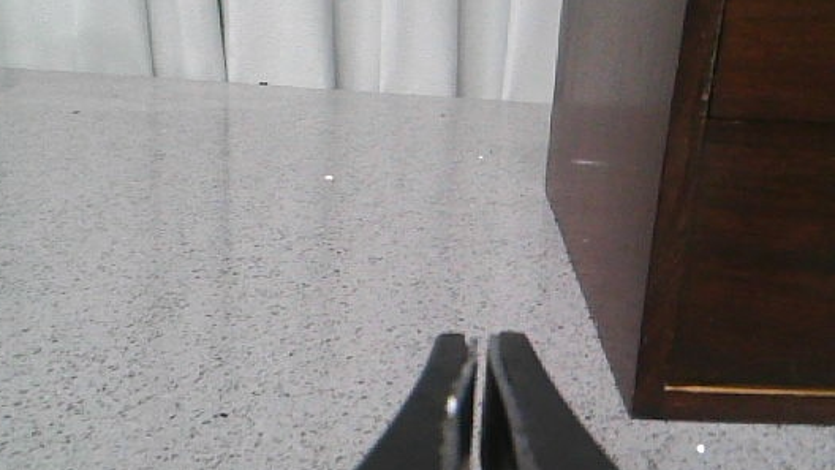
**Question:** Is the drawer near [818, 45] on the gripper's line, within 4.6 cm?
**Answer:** no

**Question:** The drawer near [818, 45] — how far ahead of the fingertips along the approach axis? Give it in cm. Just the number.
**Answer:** 15.4

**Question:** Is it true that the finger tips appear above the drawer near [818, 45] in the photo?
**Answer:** no

